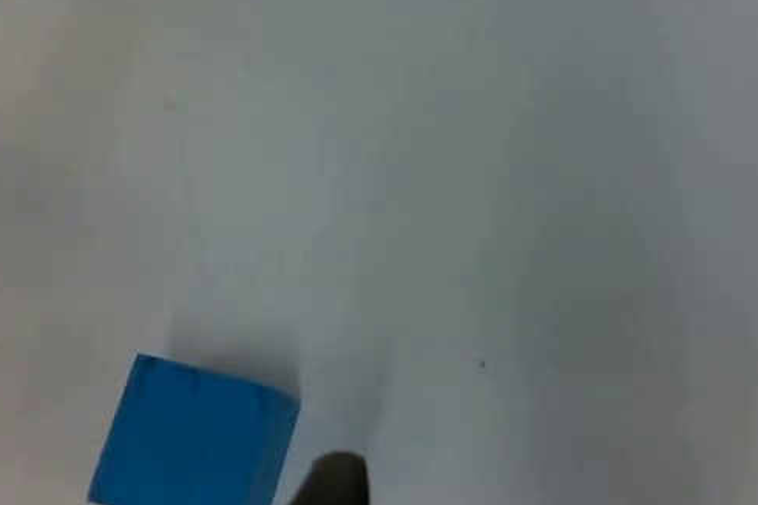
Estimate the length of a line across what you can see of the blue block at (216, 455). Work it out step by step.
Actual size ≈ 6.0 cm
Edges: (113, 424), (279, 474)
Apparent size = sqrt((279 - 113)^2 + (474 - 424)^2) = 173 px
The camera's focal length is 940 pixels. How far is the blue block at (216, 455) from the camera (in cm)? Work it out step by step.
Distance = focal length * actual size / apparent size = 940 * 6.0 / 173 = 32.6 cm
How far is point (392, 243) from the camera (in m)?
0.36
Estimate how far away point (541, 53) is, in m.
0.38
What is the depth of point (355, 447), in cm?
34.2
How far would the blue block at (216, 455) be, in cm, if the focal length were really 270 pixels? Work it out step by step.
Distance = focal length * actual size / apparent size = 270 * 6.0 / 173 = 9.4 cm
